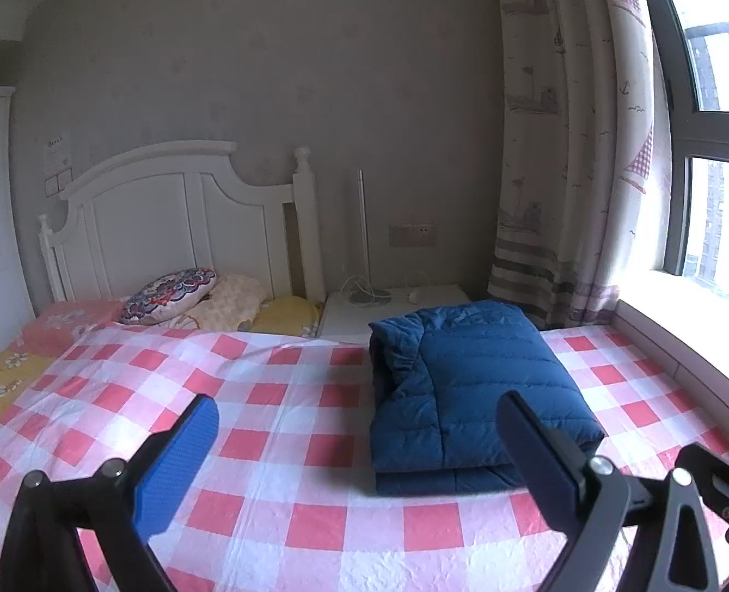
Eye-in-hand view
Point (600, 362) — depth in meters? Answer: 0.51 meters.
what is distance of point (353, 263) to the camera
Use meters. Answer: 1.33 meters.
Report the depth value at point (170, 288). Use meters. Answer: 1.03 meters.
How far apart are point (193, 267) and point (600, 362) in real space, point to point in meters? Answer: 1.34 meters.
